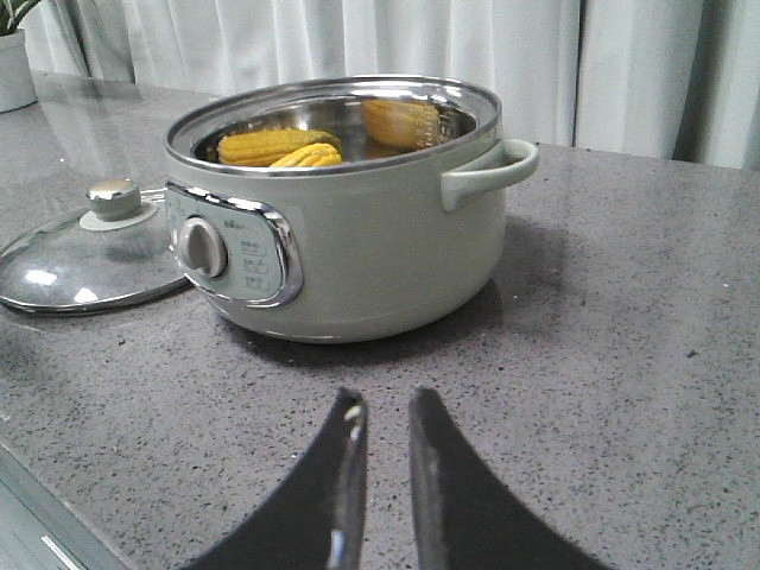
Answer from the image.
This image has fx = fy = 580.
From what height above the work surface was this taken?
246 mm
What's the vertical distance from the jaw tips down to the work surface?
159 mm
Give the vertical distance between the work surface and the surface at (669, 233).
0 mm
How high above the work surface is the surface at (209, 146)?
116 mm
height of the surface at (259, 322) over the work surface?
32 mm
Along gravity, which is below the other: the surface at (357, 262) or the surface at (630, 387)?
the surface at (630, 387)
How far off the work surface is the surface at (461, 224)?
85 mm
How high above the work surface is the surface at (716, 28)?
136 mm
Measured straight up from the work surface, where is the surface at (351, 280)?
65 mm
